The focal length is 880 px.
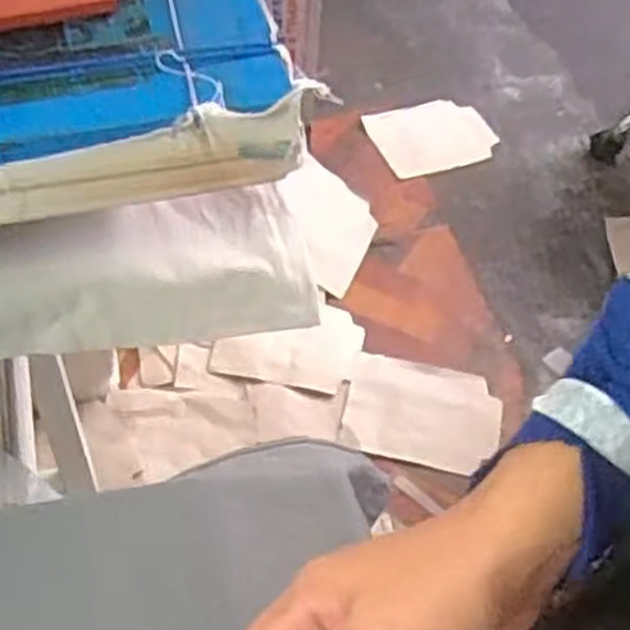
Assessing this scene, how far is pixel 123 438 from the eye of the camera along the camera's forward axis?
151.7 cm

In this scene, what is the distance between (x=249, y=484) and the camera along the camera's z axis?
46.0 cm

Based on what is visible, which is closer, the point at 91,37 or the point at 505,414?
the point at 91,37

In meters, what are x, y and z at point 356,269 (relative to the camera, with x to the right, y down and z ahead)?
(0.085, -0.093, 1.883)

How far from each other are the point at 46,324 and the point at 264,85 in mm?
205

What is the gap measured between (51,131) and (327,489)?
0.766 ft

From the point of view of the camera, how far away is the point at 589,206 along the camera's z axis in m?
2.095

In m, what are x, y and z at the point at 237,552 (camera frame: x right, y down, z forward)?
(-0.039, 0.119, 0.432)

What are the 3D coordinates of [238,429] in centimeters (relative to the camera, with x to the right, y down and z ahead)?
(-13.8, 20.7, 158.2)

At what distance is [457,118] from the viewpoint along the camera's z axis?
2.291 metres

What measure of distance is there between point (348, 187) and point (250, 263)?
146.1cm

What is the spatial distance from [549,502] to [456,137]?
6.546 ft

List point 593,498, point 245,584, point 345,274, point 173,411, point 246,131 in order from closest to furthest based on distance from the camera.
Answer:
point 593,498, point 245,584, point 246,131, point 173,411, point 345,274

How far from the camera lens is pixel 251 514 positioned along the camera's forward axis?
0.447m

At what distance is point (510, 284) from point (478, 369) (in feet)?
0.854

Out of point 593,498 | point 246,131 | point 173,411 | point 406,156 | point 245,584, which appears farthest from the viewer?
point 406,156

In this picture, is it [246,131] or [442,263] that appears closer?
[246,131]

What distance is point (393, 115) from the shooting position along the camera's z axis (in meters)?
2.258

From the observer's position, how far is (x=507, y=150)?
85.29 inches

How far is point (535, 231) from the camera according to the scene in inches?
80.04

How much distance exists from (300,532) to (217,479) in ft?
0.172

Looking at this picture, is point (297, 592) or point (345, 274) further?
point (345, 274)

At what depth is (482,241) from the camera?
6.554ft
